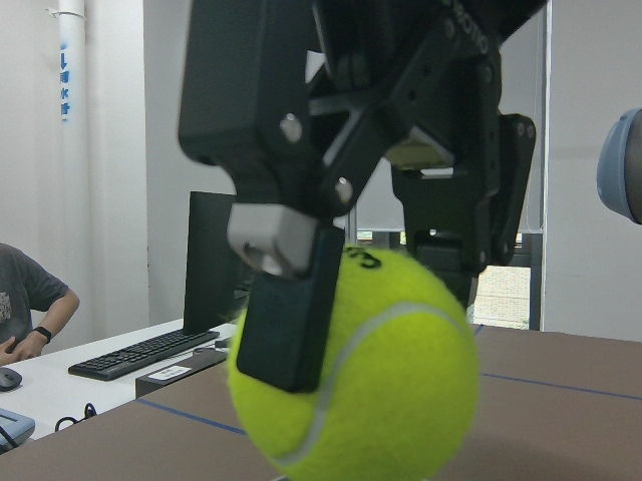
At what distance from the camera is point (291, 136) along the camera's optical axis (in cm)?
9.7

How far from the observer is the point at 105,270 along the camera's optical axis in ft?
8.177

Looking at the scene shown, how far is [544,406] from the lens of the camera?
73.0cm

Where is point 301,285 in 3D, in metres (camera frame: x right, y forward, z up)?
(-0.004, 0.107, -0.010)

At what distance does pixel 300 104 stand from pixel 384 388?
0.067 m

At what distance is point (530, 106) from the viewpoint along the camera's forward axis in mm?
2290

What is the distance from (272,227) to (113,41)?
8.864ft

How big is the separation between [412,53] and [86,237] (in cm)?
268.5

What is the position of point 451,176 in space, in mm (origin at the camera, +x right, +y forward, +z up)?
(46, 163, 23)

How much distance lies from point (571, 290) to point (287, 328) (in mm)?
2444

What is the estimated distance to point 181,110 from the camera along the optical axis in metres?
0.099

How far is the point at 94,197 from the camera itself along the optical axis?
8.170ft

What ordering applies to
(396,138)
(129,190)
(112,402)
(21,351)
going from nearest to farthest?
(396,138)
(112,402)
(21,351)
(129,190)

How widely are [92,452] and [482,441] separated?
0.504 metres

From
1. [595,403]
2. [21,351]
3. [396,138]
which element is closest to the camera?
[396,138]

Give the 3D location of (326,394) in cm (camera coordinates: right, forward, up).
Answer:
(0.1, 10.8, -3.5)

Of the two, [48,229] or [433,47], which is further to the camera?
[48,229]

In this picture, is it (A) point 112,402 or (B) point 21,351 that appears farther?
(B) point 21,351

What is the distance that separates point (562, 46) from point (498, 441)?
2157 millimetres

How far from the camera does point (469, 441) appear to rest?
0.620 metres

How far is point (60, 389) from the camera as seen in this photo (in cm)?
105.8

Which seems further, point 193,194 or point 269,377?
point 193,194

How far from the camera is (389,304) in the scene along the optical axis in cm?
11.5
